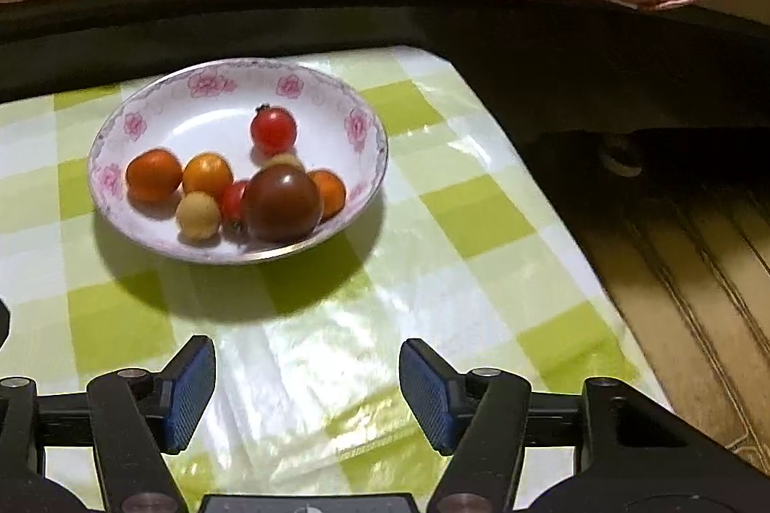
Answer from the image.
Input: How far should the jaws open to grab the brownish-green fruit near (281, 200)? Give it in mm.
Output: Looks like 40 mm.
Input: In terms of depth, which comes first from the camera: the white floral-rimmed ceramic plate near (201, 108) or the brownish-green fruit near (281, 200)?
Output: The brownish-green fruit, I think.
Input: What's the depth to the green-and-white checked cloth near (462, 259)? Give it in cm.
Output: It's roughly 29.6 cm from the lens.
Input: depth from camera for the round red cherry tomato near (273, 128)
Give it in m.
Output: Around 0.329 m.
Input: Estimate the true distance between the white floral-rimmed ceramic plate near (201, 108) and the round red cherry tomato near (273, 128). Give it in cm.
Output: About 6.8 cm, straight-line.
